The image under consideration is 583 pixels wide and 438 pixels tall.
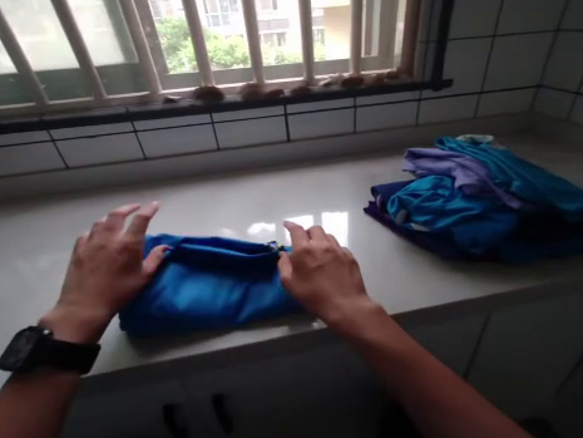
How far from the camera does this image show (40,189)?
2.653 ft

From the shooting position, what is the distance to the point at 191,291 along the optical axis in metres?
0.451

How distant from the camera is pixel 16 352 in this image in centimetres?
30.4

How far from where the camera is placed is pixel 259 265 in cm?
48.2

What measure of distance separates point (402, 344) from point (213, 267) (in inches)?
9.51

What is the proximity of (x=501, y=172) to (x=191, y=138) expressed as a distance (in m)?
0.569

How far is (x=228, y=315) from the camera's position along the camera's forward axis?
443 mm

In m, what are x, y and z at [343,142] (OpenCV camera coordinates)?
(0.120, -0.231, 0.887)

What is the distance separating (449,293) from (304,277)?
0.720ft

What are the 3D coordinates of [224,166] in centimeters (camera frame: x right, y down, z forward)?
(-15.0, -15.6, 87.6)

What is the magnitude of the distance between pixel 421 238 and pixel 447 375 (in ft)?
0.852

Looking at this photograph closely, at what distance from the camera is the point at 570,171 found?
0.785m

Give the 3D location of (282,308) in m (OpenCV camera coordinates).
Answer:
(-0.011, 0.132, 0.457)

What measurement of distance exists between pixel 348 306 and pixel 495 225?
25.2 centimetres

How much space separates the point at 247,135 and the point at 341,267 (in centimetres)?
53.6

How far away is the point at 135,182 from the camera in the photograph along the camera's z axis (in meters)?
0.868

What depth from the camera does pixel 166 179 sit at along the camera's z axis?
0.882 meters

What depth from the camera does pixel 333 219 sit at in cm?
107.4
